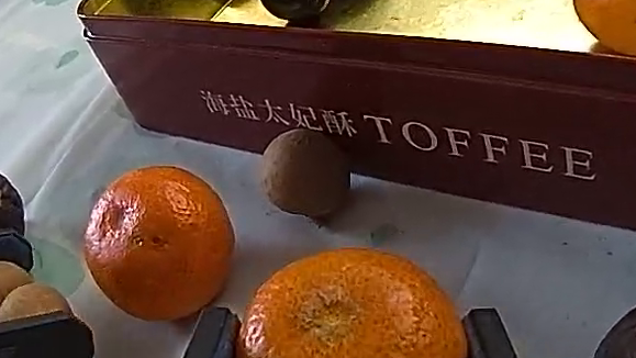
### Which of the orange seen at (354, 347) or the small brown fruit seen at (305, 174) would a ball rolled straight from the camera at constant speed take longer to hit, if aimed at each in turn?
the small brown fruit

### Would `dist(the orange seen at (354, 347)) < dist(the small brown fruit seen at (305, 174))` evaluate to true, with dist measured from the camera?
yes

